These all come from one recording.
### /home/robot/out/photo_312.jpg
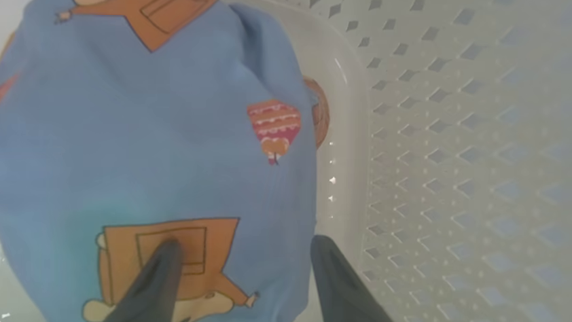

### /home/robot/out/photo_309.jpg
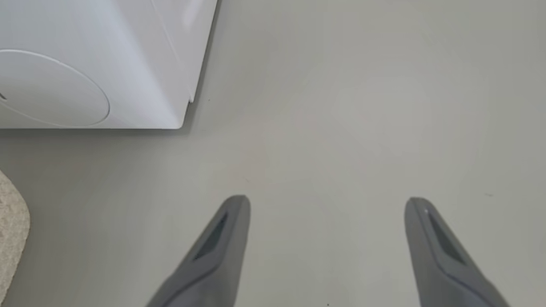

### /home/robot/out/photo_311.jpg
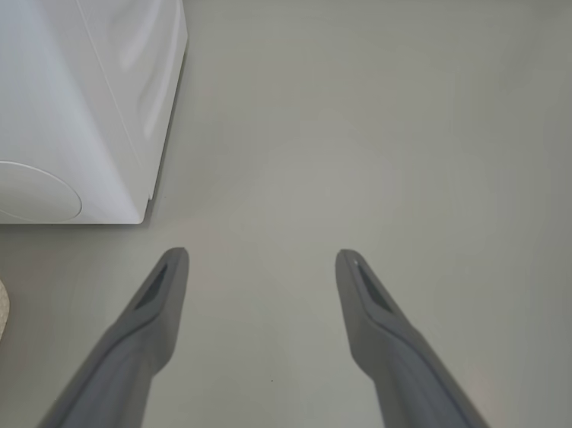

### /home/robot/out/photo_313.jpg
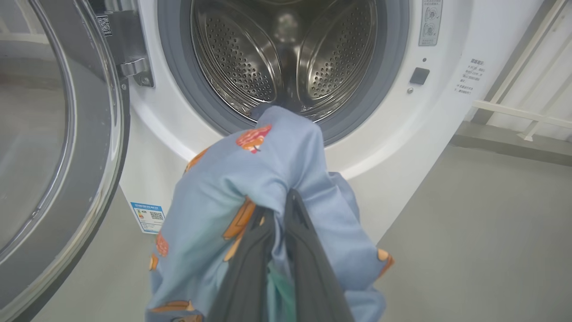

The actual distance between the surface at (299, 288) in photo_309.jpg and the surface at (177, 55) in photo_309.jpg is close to 254 millimeters.
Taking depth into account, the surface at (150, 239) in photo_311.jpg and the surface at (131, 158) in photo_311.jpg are 103 millimeters apart.
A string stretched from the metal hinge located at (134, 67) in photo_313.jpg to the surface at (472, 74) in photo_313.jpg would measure 457 millimeters.
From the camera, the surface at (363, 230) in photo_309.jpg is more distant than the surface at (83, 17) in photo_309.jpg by 59 millimeters.
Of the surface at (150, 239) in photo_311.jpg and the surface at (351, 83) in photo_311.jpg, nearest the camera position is the surface at (150, 239) in photo_311.jpg.
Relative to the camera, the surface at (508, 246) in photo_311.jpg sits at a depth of 466 millimeters.
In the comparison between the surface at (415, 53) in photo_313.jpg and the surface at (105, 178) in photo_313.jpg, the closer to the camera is the surface at (105, 178) in photo_313.jpg.
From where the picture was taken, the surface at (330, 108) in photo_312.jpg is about 177 millimeters away.
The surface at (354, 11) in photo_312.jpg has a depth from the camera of 144 millimeters.
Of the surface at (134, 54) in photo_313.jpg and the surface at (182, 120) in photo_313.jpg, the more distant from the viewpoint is the surface at (182, 120) in photo_313.jpg.
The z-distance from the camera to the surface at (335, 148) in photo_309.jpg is 417 millimeters.
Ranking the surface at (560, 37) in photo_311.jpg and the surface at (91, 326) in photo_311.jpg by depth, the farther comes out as the surface at (560, 37) in photo_311.jpg.
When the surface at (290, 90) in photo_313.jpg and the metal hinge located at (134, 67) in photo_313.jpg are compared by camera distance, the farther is the surface at (290, 90) in photo_313.jpg.
